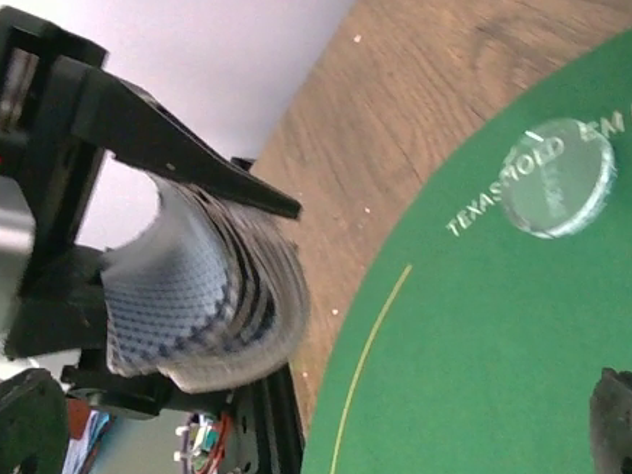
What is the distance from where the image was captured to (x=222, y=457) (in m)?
0.491

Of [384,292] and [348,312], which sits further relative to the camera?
[348,312]

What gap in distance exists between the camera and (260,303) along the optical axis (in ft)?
0.463

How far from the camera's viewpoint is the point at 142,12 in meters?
0.587

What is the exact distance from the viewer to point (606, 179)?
254 millimetres

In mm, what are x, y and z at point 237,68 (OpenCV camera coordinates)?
(-92, -197, 651)

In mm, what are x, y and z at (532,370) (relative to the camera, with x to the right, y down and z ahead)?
(102, 62, 267)

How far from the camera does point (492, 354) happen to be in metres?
0.289

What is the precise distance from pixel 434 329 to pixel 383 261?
0.073 metres

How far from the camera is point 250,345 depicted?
143 millimetres

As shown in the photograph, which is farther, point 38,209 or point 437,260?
point 437,260

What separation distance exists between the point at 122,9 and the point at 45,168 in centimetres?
49.9

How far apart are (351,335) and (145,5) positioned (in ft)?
1.372

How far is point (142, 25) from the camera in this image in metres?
0.597

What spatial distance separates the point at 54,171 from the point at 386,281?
25.8 cm

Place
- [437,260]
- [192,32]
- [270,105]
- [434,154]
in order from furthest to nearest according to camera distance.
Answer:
[270,105]
[192,32]
[434,154]
[437,260]

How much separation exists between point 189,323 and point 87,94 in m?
0.069

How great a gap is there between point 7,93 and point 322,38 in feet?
1.751

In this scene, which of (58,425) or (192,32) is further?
(192,32)

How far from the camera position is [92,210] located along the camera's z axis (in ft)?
2.447

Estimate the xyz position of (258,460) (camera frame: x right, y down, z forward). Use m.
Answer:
(-0.043, 0.169, 0.439)

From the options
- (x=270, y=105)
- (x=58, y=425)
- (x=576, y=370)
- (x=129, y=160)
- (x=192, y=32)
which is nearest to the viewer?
(x=58, y=425)

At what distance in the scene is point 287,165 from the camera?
0.574 meters
